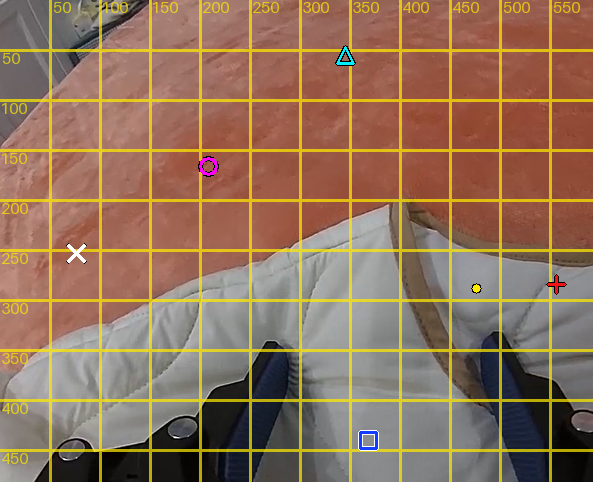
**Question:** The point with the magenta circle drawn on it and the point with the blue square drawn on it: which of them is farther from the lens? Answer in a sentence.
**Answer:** Of the point with the magenta circle drawn on it and the point with the blue square drawn on it, the one farther from the camera is the point with the magenta circle drawn on it.

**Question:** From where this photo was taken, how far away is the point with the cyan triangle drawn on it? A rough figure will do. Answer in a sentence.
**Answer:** The range from the camera to the point with the cyan triangle drawn on it is 24 centimeters.

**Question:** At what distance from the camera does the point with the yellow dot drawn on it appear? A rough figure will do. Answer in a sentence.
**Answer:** Relative to the camera, the point with the yellow dot drawn on it sits at a depth of 11 centimeters.

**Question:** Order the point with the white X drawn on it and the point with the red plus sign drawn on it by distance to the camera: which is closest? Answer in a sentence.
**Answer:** Between the point with the white X drawn on it and the point with the red plus sign drawn on it, the lens is nearest to the point with the red plus sign drawn on it.

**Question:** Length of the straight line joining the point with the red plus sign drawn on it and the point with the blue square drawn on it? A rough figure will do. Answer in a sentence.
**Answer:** Taking depth into account, the point with the red plus sign drawn on it and the point with the blue square drawn on it are 7 centimeters apart.

